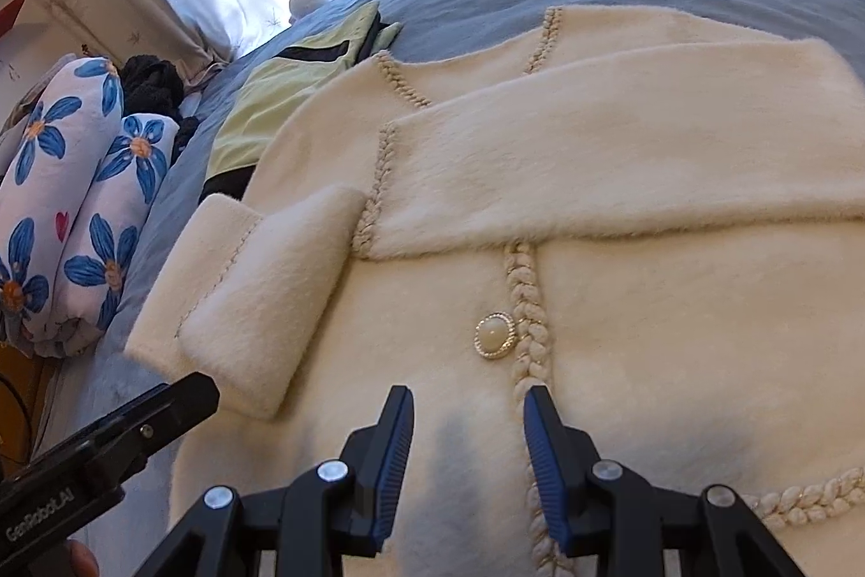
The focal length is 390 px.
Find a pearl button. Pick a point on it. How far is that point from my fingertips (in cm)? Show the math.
Where the fingertips would meet: pixel (472, 403), depth ≈ 12.9 cm
Pearl button: pixel (494, 335), depth ≈ 17.2 cm
Forward = object depth − fingertip depth = 17.2 − 12.9 = 4.3 cm
Right of the fingertips ≈ 1.0 cm
Down from the fingertips ≈ -1.9 cm
Total distance = √(forward² + right² + down²) = √(4.3² + 1.0² + (-1.9)²) = 4.8 cm
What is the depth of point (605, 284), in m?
0.164
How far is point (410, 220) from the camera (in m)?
0.235
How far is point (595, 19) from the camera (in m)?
0.267
